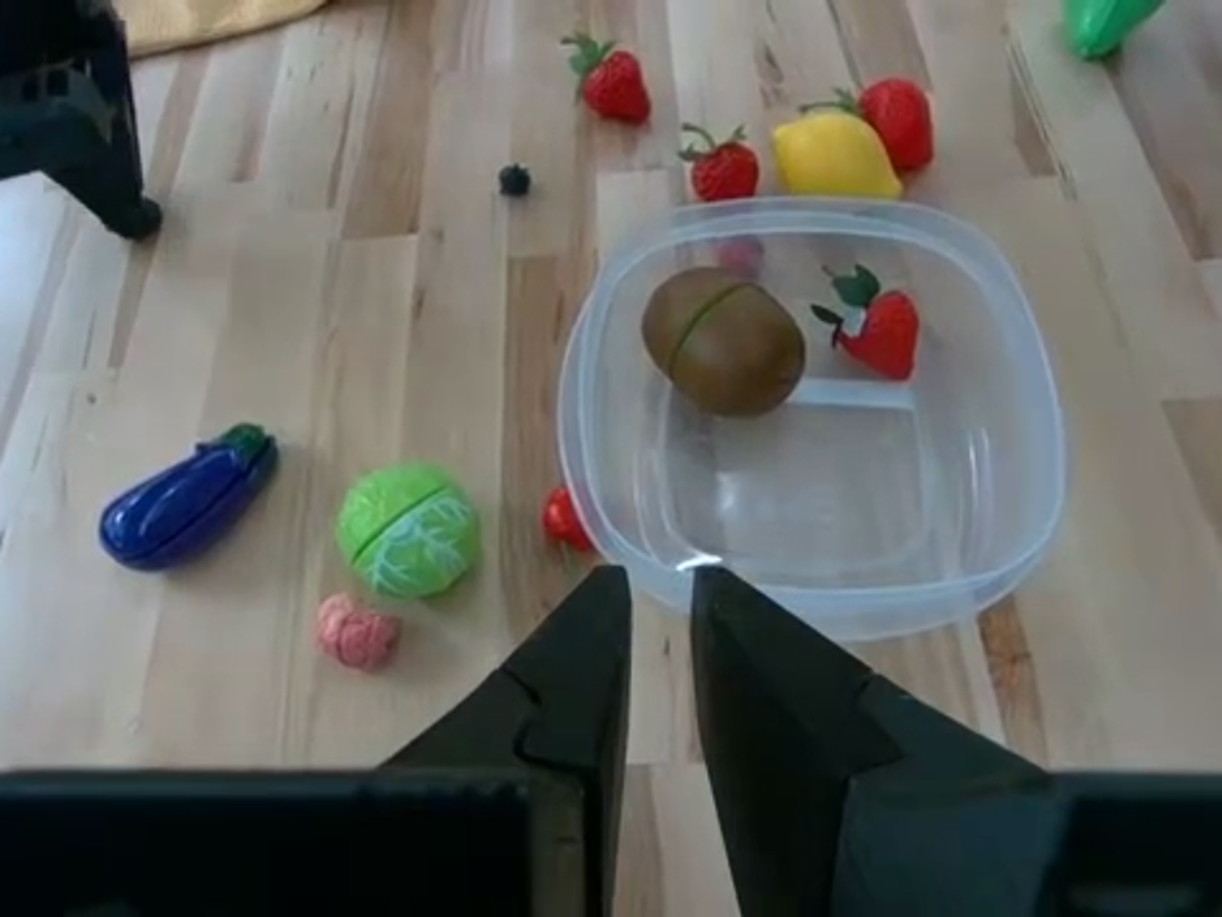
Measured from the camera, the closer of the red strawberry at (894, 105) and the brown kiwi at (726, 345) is the brown kiwi.
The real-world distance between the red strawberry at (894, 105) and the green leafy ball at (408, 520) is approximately 0.288 meters.
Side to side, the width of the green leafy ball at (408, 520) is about 0.051 meters.
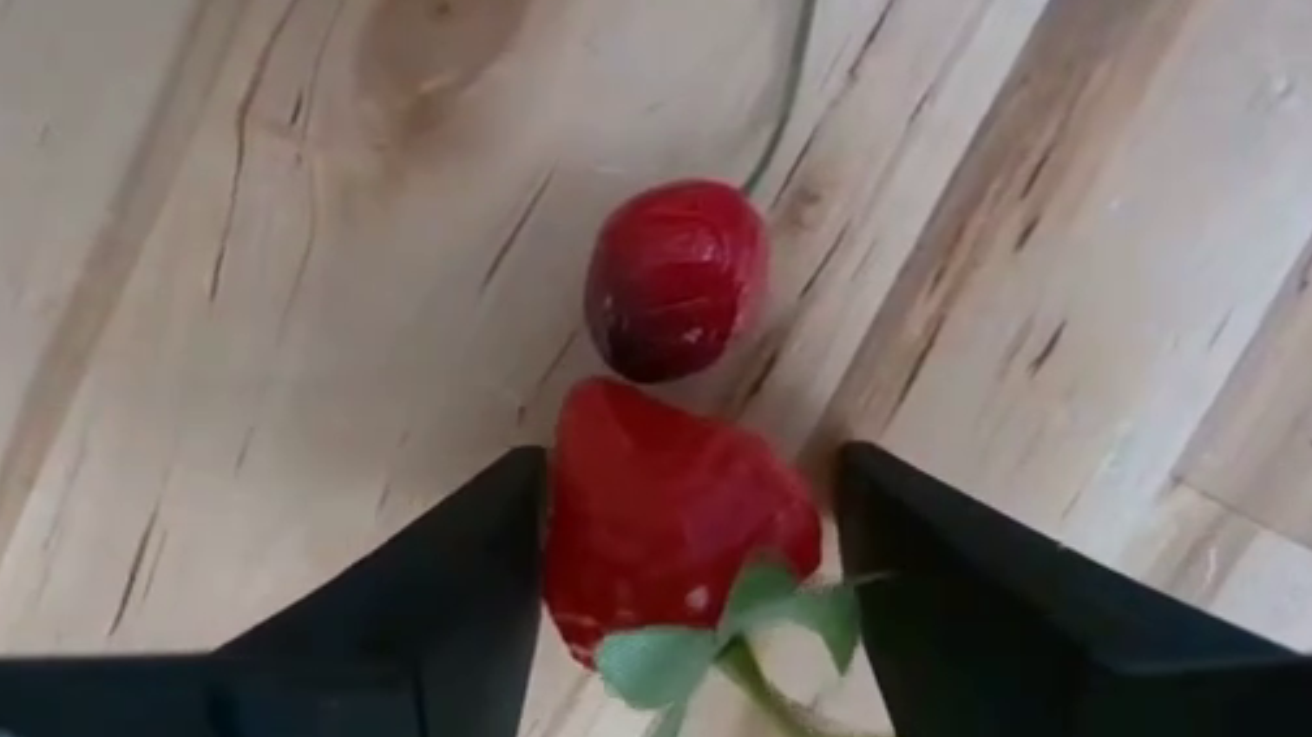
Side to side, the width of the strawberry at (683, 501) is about 0.026 meters.
